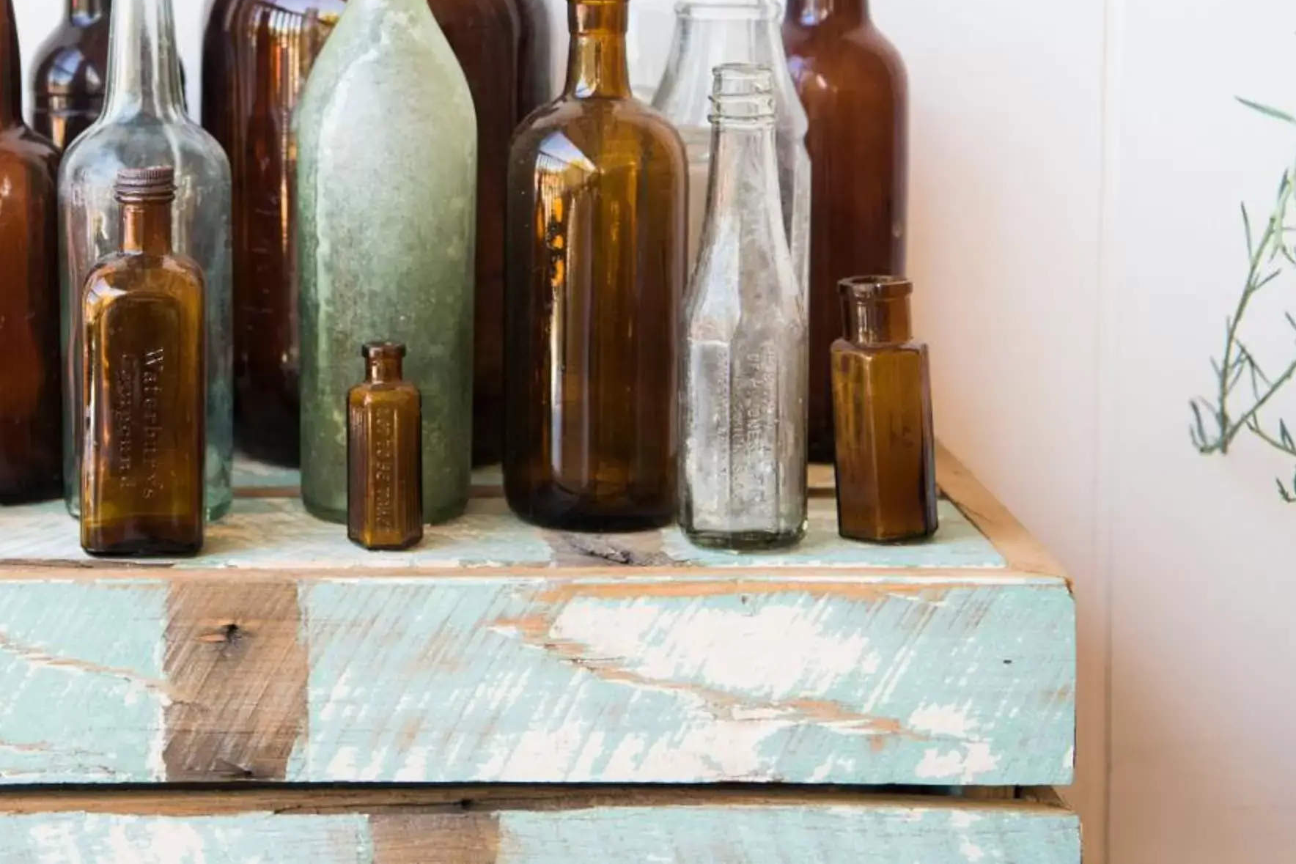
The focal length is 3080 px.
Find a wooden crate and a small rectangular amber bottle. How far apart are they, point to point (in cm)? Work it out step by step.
Wooden crate: pixel (341, 658), depth ≈ 130.2 cm
Small rectangular amber bottle: pixel (141, 383), depth ≈ 132.2 cm
Gap in the image plane ≈ 14.3 cm
Depth gap = 132.2 − 130.2 = 2.0 cm
Straight-line distance = √(gap in the image plane² + depth gap²) = √(14.3² + 2.0²) = 14.4 cm
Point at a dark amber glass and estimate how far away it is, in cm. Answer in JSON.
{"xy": [282, 50], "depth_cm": 144.6}
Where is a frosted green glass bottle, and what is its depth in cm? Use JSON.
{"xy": [388, 201], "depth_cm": 137.2}
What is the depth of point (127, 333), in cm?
132.1
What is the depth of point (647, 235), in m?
1.359
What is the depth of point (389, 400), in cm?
133.1
